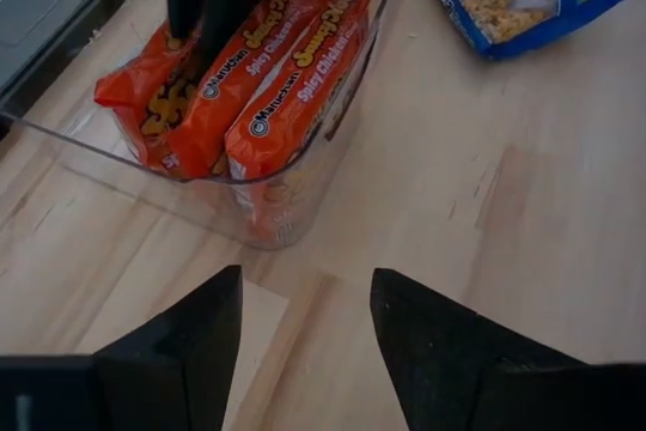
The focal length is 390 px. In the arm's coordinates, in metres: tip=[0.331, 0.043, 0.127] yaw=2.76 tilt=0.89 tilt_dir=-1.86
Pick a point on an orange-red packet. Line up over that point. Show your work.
Orange-red packet: at (260, 43)
Going straight down, the gripper lands at: (322, 369)
Error right in the image ~ -0.020 m
Error up in the image ~ 0.129 m
Image right, in the arm's axes = (cos(yaw), sin(yaw)) = (cos(2.76), sin(2.76)) = (-0.928, 0.372)
Image up, in the arm's axes = (-sin(yaw), cos(yaw)) = (-0.372, -0.928)
Move = error right * image right + error up * image up = -0.020 * (-0.928, 0.372) + 0.129 * (-0.372, -0.928) = (-0.029, -0.127) m
Goal = tip + move = (0.331, 0.043) + (-0.029, -0.127) = (0.302, -0.084) m
Length of the move = sqrt((-0.029)**2 + (-0.127)**2) = 0.130 m
Lined up before moving (within 0.02 m)? 0.130 >= 0.02, so no
